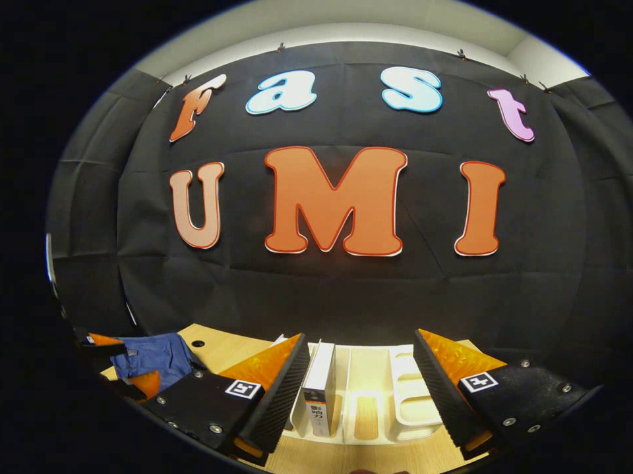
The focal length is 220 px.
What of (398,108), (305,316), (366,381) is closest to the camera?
(366,381)

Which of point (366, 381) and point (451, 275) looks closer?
point (366, 381)

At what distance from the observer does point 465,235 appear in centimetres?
43.0

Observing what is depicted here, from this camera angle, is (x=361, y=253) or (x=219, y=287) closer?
(x=361, y=253)

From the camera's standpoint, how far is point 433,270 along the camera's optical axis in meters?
0.465

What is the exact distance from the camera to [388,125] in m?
0.443

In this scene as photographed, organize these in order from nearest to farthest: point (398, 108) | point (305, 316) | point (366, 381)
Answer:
1. point (366, 381)
2. point (398, 108)
3. point (305, 316)

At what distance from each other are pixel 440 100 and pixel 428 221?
42.3 centimetres

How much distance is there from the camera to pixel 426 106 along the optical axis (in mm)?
416

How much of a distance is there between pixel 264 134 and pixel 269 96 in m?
0.181

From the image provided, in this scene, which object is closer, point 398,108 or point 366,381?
point 366,381

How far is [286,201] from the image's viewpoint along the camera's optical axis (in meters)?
0.517

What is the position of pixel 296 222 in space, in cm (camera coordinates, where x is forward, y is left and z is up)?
(52.0, 5.1, 4.2)

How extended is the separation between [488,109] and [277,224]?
2.509ft

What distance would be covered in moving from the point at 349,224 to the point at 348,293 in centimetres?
20.7

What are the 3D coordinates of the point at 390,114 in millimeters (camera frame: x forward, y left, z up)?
(440, -175, 369)

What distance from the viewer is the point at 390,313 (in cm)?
51.4

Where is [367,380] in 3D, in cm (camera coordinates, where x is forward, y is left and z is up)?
(35.1, -9.5, -36.2)

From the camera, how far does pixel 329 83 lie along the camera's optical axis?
0.471m

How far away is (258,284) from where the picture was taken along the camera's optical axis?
0.590 m

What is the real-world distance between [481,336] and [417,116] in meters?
0.797

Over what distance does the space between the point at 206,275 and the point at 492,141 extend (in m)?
1.014

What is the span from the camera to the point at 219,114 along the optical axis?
560mm
